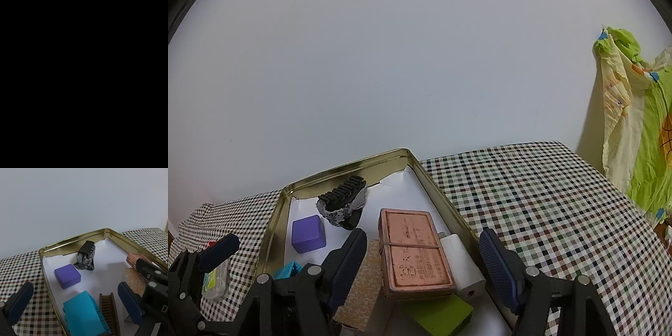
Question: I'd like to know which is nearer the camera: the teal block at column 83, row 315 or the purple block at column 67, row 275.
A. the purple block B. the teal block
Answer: B

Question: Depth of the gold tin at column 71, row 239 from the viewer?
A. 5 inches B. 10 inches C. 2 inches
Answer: B

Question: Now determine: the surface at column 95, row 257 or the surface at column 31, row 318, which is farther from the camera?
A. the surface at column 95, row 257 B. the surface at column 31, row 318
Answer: A

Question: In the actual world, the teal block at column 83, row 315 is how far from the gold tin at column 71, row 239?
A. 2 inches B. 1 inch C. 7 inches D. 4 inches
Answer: C

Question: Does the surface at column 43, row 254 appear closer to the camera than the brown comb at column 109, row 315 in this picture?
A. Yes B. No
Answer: B

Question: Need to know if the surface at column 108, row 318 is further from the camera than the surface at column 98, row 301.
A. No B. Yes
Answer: A

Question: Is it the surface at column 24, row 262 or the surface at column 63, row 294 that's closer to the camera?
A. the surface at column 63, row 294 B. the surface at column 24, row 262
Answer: A

